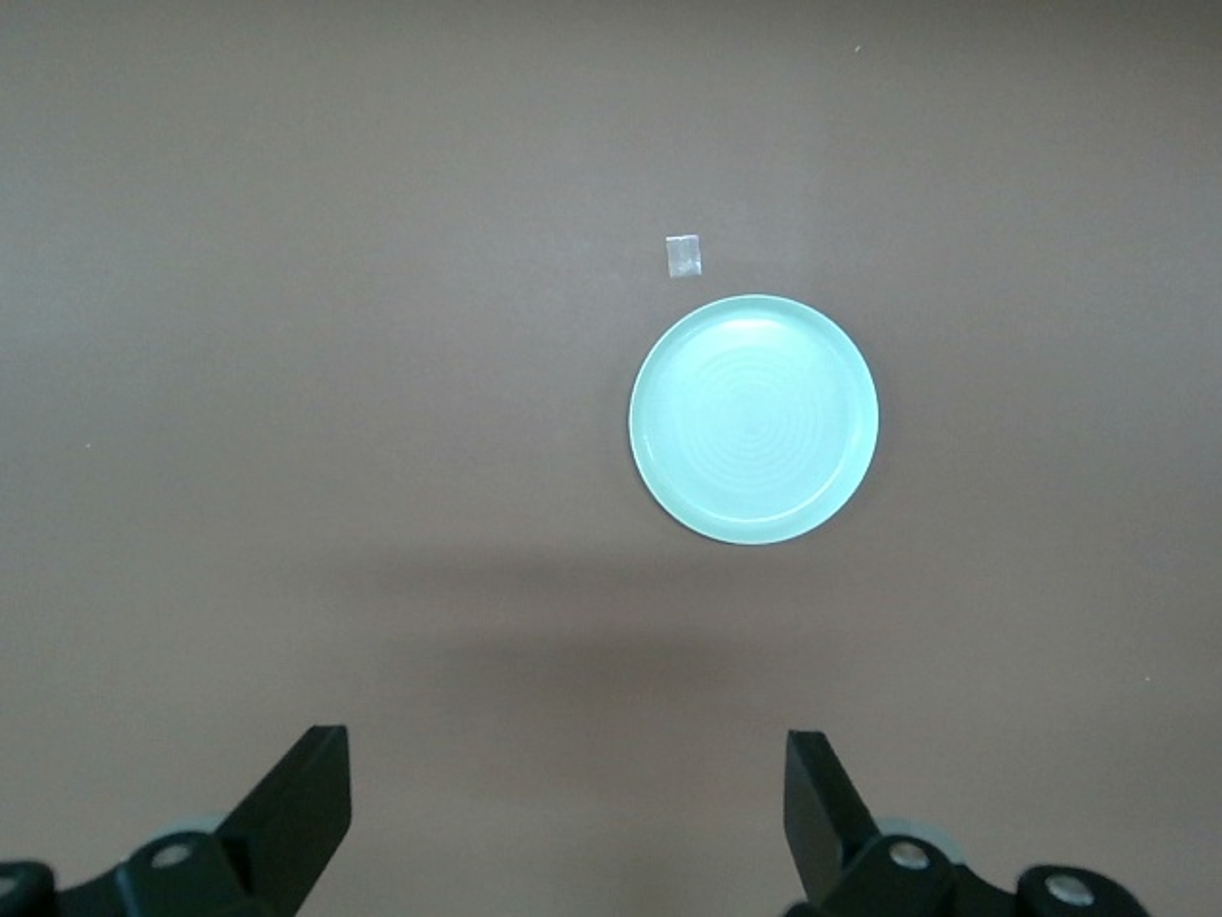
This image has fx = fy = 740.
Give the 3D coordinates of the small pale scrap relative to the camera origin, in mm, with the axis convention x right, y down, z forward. [47, -162, 547]
